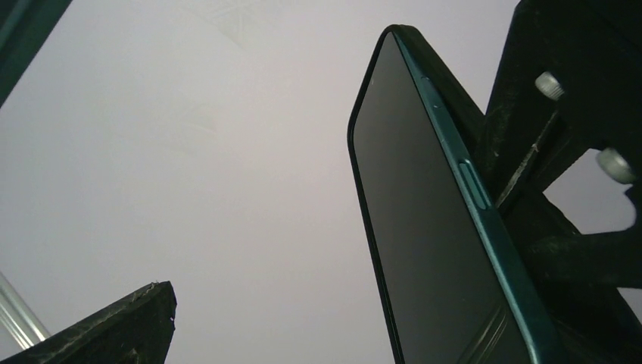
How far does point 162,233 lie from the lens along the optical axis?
491 millimetres

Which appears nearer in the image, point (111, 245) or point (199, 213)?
point (199, 213)

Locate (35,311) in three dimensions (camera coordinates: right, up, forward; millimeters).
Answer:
(-501, -227, 567)

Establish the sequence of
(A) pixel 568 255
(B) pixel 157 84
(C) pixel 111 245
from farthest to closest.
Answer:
(C) pixel 111 245, (B) pixel 157 84, (A) pixel 568 255

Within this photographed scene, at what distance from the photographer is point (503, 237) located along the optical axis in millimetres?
76

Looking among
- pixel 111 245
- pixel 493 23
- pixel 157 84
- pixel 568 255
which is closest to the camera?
pixel 568 255

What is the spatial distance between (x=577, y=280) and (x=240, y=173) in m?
0.422

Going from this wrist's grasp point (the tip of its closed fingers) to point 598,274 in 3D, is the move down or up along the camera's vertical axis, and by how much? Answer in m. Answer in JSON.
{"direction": "up", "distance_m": 0.017}

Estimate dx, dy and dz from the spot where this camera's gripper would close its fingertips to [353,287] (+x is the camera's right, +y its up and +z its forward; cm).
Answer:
(3.9, -10.7, 34.1)

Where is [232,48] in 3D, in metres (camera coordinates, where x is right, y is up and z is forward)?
(-0.120, 0.176, 0.437)

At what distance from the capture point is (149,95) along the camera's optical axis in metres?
0.473

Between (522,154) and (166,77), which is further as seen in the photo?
(166,77)

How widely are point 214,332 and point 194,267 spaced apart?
0.340 ft

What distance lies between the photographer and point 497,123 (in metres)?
0.079

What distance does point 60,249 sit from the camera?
54.1cm

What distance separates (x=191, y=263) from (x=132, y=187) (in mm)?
148

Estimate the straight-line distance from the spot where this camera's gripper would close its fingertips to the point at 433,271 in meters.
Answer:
0.034

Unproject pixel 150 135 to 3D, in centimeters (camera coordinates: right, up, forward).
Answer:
(-25.3, 6.7, 47.9)

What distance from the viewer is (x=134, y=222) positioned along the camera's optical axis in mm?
501

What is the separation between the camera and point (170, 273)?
49.5 cm

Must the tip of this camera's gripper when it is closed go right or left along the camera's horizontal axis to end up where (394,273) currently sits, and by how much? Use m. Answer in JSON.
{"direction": "right", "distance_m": 0.027}

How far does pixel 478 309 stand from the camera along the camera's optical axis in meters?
0.079

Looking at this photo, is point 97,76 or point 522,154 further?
point 97,76

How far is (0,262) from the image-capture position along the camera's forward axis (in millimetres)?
576

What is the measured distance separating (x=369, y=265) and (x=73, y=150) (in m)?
0.492

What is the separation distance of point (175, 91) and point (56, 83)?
0.221m

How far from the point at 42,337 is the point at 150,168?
35.8 centimetres
